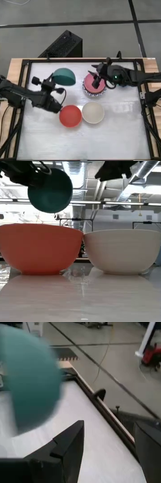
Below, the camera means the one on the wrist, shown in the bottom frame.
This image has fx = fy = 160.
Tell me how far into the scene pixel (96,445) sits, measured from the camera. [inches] 18.5 in.
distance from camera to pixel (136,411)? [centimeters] 218.9 cm.
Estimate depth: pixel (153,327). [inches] 125.9 in.
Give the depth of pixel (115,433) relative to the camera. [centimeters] 51.9 cm.
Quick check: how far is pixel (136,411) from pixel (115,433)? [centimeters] 181.4 cm.
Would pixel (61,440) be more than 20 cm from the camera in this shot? No.
